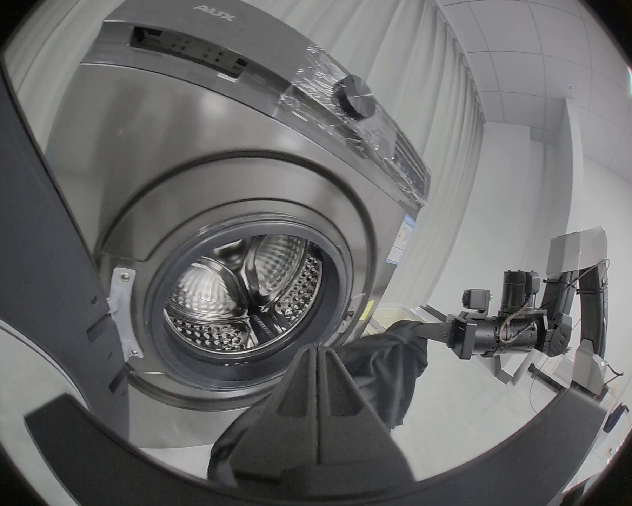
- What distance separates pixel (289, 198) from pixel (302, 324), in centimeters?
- about 31.0 cm
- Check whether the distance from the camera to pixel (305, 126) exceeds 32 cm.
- no
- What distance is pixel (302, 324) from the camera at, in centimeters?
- about 42.3 cm
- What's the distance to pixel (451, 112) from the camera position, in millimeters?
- about 1050 mm
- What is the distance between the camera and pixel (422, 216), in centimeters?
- about 127.5 cm
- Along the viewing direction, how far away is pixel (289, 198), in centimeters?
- about 23.0 cm
